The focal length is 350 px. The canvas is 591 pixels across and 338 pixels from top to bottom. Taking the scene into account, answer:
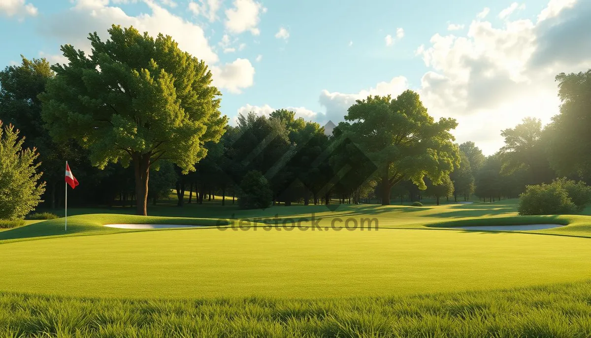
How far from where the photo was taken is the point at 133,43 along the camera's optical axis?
98.1 ft

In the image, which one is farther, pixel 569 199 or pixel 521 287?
pixel 569 199

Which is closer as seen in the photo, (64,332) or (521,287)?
(64,332)

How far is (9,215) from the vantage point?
2388 cm

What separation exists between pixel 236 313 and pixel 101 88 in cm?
2963

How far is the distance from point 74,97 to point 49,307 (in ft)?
96.5

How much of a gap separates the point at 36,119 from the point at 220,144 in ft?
71.2

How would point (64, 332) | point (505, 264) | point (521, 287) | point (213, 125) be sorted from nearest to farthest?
point (64, 332), point (521, 287), point (505, 264), point (213, 125)

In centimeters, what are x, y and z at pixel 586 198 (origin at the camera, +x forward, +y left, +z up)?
(3247, -2686, -270)

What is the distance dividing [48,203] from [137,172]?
104 feet

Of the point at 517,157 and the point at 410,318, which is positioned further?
the point at 517,157

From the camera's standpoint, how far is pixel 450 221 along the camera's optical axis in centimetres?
2583

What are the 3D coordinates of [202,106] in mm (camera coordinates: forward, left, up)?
(31547, 8362, 5582)

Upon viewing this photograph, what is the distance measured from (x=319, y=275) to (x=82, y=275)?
3931 millimetres

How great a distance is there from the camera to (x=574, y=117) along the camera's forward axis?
3828cm

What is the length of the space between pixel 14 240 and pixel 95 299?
12.2m

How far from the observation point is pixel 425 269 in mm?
6258

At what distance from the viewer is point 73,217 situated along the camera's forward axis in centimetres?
2216

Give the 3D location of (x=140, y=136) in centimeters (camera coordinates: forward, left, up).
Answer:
(2738, 1204, 255)

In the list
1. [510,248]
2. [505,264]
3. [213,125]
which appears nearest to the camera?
[505,264]

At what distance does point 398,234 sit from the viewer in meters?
15.7

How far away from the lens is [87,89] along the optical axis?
28.7 meters

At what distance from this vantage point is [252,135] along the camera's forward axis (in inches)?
2073
